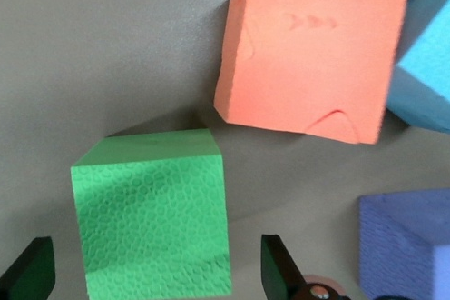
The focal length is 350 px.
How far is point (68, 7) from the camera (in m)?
0.187
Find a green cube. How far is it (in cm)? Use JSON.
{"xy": [153, 226], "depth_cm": 13.9}
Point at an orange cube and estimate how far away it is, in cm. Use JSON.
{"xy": [308, 58], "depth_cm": 13.7}
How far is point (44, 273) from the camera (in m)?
0.140
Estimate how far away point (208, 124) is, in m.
0.197
